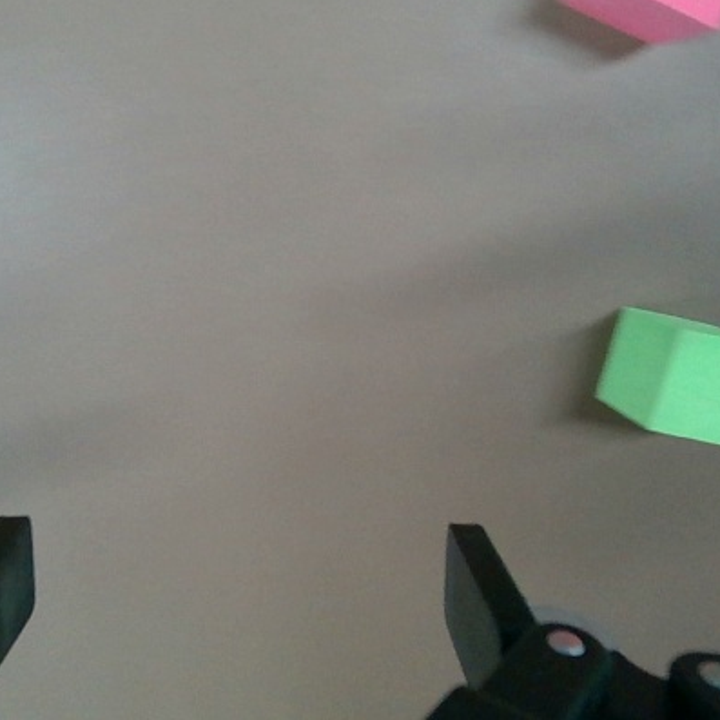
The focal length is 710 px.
the green block approach depth from the fingertips: 20.7 cm
